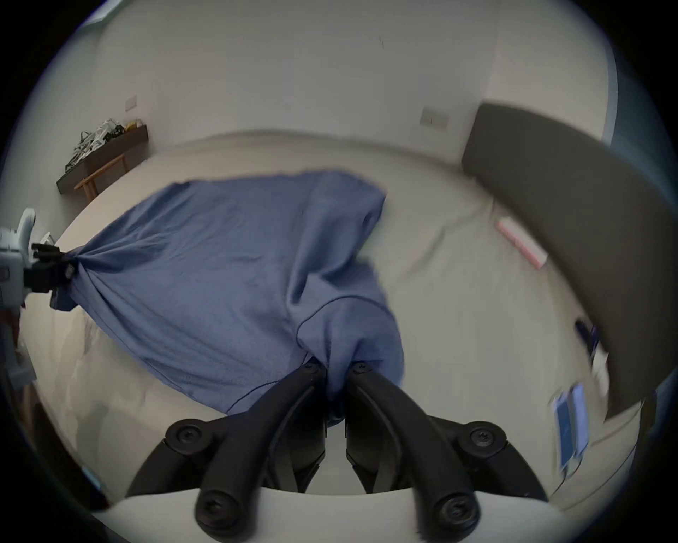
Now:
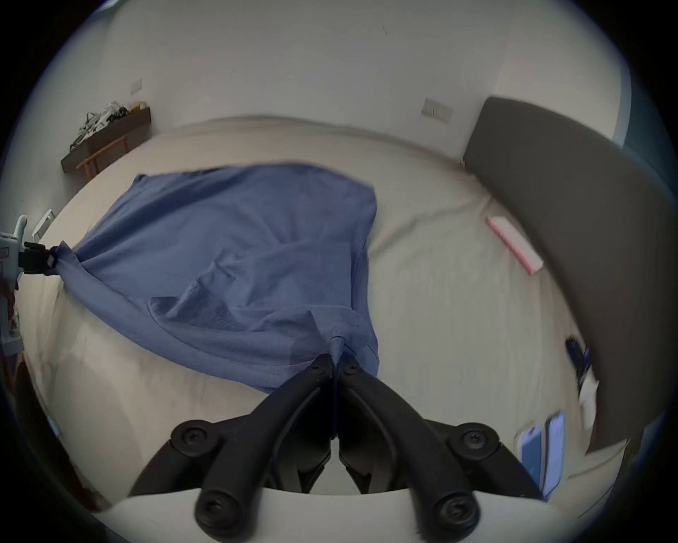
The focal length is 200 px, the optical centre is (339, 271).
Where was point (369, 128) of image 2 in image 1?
[371, 139]
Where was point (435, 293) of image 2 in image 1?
[473, 295]
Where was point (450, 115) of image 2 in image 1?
[446, 122]
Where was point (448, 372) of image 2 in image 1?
[496, 358]
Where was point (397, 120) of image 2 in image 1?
[397, 130]
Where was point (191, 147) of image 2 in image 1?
[200, 165]
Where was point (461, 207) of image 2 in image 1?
[473, 213]
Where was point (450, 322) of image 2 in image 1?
[489, 318]
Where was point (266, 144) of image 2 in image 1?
[281, 160]
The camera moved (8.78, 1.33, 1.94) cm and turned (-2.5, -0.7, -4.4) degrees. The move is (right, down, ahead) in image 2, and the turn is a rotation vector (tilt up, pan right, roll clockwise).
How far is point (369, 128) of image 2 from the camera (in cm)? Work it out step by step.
Match in image 1: (371, 139)
Lens distortion: too large to triangulate
Depth ≈ 94.5 cm
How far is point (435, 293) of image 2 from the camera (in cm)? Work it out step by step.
Match in image 1: (473, 295)
Lens distortion: too large to triangulate
Depth ≈ 26.6 cm
